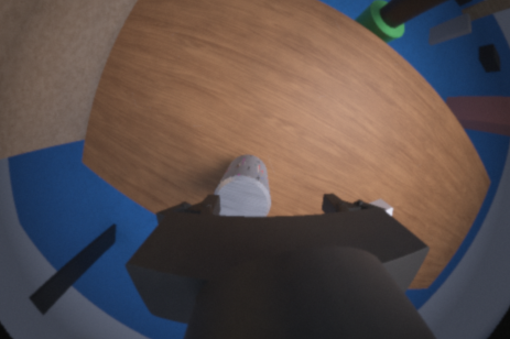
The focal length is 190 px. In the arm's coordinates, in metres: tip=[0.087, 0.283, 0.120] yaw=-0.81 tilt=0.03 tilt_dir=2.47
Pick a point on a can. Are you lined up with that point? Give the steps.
Can: at (245, 188)
Going straight down, the gripper lands at: (265, 156)
Offset right in the image ≈ -0.026 m
Offset up in the image ≈ -0.010 m
Image right, in the arm's axes = (cos(yaw), sin(yaw)) = (cos(-0.81), sin(-0.81)) = (0.689, -0.724)
Image up, in the arm's axes = (-sin(yaw), cos(yaw)) = (0.724, 0.689)
Move = offset right × image right + offset up × image up = -0.026 × (0.689, -0.724) + (-0.010) × (0.724, 0.689) = (-0.025, 0.012) m
New position = tip + move = (0.087, 0.283) + (-0.025, 0.012) = (0.062, 0.295) m
Distance to move = √((-0.025)² + 0.012²) = 0.028 m
Lined up (within 0.02 m)? 0.028 ≥ 0.02, so no
